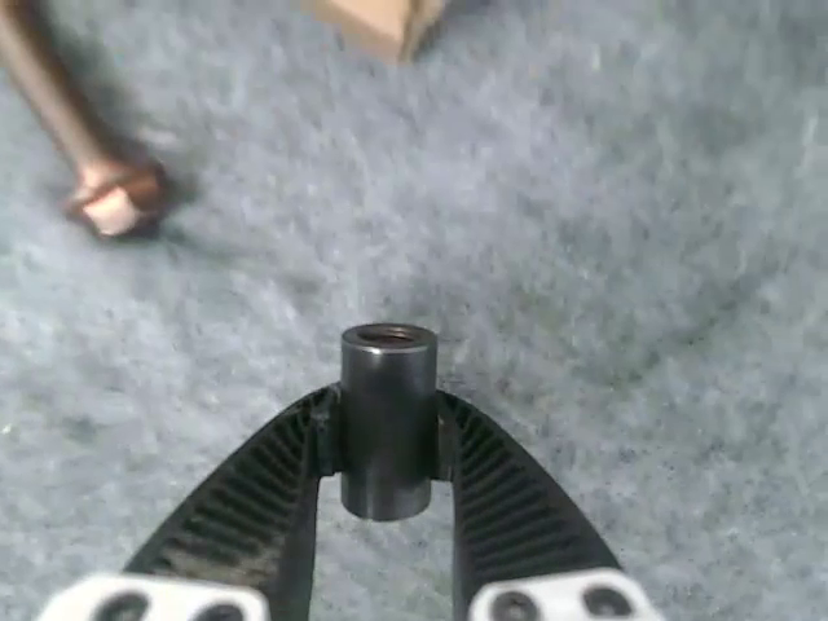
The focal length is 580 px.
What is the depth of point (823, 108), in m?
0.127
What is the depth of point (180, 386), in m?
0.136
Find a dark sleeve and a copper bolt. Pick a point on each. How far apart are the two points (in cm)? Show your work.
Dark sleeve: at (386, 417), depth ~ 11.0 cm
Copper bolt: at (114, 199), depth ~ 11.3 cm
Difference in the image plane ~ 6.7 cm
Depth difference = 11.3 - 11.0 = 0.3 cm
Distance = sqrt(difference in the image plane**2 + depth difference**2) = sqrt(6.7**2 + 0.3**2) = 6.7 cm
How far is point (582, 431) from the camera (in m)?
0.143
